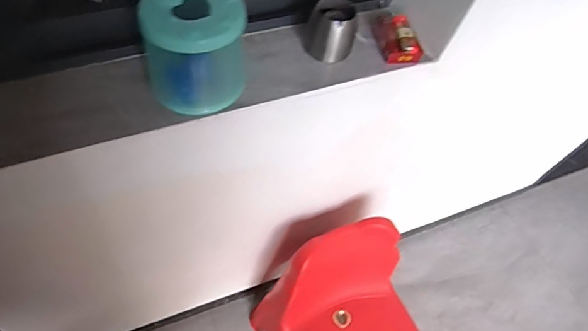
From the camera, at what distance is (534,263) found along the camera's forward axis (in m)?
1.57

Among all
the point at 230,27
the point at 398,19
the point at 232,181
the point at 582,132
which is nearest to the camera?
the point at 230,27

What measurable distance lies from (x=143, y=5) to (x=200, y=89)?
5.14 inches

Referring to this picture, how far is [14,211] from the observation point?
0.55 metres

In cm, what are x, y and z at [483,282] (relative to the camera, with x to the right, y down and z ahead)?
(65.2, 40.2, 150.9)

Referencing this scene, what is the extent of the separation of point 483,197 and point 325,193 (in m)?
0.80

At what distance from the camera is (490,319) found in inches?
56.36

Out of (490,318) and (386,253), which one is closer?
(386,253)

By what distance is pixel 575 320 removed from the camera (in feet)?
4.91

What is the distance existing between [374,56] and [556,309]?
130.8 centimetres

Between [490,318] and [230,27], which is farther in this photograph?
[490,318]

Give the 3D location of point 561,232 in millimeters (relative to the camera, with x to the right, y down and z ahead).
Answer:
(1012, 250, 1675)

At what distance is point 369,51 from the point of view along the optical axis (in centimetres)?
66.1

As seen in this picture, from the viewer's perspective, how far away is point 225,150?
0.65 m

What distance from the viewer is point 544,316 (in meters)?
1.48

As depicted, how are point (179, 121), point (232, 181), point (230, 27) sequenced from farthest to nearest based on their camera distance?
point (232, 181), point (179, 121), point (230, 27)

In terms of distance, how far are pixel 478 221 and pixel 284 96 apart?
1.35 m

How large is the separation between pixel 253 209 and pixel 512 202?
1.34 m

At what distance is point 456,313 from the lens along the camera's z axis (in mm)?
1428

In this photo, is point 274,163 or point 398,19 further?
point 274,163

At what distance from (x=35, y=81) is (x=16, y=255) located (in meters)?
0.29

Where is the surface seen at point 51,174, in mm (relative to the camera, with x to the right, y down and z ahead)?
(-329, 12, 513)

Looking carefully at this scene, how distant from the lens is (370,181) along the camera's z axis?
1035 mm
